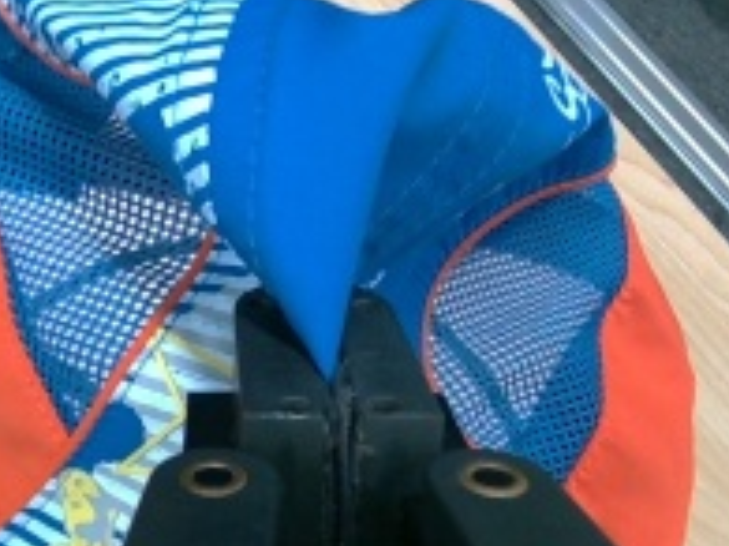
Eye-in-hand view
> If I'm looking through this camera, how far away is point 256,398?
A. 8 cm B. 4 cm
A
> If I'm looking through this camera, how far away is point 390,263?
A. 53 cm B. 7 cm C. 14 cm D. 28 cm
C
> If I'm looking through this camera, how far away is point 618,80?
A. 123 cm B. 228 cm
A
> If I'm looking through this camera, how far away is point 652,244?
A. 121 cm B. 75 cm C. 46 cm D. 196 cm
C
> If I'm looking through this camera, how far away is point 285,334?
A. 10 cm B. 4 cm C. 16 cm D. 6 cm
A
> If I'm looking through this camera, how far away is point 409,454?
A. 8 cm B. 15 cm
A
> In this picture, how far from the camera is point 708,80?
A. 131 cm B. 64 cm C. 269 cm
A
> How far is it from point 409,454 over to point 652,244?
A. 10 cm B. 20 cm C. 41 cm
C
